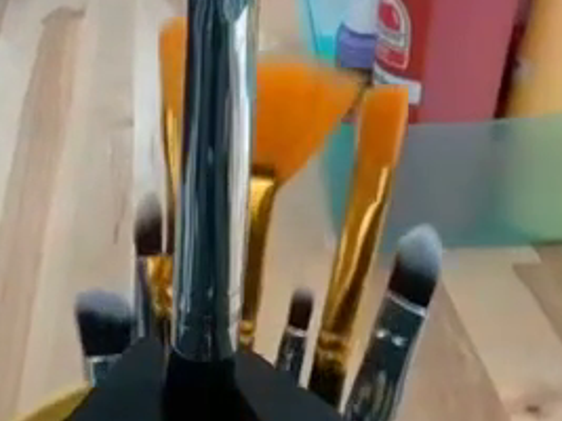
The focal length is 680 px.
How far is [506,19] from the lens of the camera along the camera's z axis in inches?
10.89

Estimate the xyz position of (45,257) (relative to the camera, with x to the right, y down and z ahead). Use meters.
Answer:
(-0.115, 0.023, 0.321)

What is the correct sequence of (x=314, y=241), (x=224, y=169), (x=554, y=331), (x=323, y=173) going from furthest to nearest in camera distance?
(x=323, y=173) > (x=314, y=241) > (x=554, y=331) > (x=224, y=169)

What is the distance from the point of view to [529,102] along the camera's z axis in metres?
0.300

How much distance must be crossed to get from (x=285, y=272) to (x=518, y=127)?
0.354ft

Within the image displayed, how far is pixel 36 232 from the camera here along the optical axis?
0.338m

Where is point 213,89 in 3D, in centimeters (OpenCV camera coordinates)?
(-0.8, -1.4, 8.0)

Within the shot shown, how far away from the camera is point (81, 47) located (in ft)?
1.711

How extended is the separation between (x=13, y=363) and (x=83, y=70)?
27.7cm

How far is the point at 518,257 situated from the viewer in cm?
32.0

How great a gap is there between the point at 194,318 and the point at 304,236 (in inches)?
9.70

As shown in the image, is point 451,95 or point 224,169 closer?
point 224,169

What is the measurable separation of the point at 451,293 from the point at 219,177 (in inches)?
9.31

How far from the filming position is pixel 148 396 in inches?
3.14

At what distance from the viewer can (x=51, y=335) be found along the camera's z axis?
28.1 centimetres

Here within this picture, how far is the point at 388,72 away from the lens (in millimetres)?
289

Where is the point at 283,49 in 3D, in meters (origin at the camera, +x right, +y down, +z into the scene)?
(-0.001, -0.112, 0.497)

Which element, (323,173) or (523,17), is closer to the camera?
(523,17)

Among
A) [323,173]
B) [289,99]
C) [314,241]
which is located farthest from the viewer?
[323,173]

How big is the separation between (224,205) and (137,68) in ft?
1.397

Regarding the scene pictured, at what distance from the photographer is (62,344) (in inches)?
10.90

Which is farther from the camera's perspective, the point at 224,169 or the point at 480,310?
the point at 480,310
